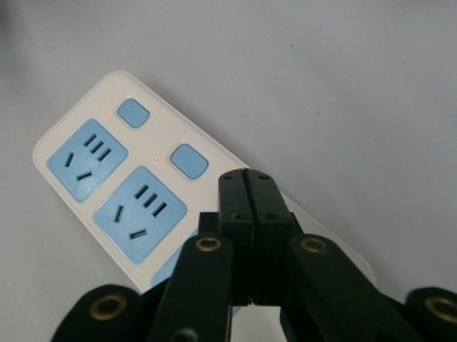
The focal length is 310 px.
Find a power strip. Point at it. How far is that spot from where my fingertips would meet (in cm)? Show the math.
Where the fingertips would meet: pixel (235, 188), depth ≈ 11.2 cm
Power strip: pixel (130, 163), depth ≈ 14.9 cm
Ahead = object depth − fingertip depth = 14.9 − 11.2 = 3.7 cm
Right of the fingertips ≈ -4.7 cm
Down from the fingertips ≈ -1.0 cm
Distance = √(ahead² + right² + down²) = √(3.7² + (-4.7)² + (-1.0)²) = 6.1 cm
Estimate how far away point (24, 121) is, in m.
0.212
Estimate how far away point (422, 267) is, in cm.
13.5
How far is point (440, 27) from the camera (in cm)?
17.2
